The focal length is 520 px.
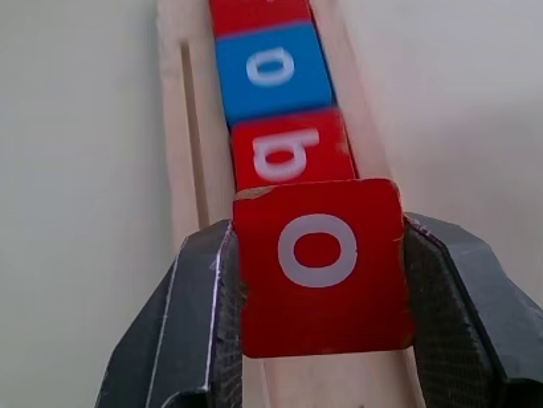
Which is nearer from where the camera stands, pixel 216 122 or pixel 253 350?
pixel 253 350

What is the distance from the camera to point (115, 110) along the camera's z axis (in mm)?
167

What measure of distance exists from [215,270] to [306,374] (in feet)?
0.18

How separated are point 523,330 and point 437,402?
0.02 meters

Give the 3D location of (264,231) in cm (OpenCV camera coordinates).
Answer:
(-0.1, 0.5, 9.5)

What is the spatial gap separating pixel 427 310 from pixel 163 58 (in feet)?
0.41

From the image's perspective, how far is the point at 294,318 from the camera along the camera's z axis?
0.09 meters

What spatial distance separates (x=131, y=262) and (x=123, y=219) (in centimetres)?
1.4

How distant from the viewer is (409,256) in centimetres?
8.9

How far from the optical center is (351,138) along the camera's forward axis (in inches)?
5.78

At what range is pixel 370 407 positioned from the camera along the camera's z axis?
117mm

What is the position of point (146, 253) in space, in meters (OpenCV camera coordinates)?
(-0.034, 0.014, 0.143)

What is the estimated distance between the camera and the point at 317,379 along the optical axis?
121 mm

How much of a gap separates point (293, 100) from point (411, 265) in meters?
0.08

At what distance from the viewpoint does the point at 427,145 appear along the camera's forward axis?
14.8 centimetres

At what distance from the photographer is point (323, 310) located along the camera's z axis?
3.58 inches

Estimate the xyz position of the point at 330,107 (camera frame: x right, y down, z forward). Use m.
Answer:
(0.017, -0.027, 0.149)

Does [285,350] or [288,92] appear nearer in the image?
[285,350]

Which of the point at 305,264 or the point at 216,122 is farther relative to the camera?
the point at 216,122

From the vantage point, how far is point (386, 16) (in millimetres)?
170

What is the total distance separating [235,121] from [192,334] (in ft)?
0.31
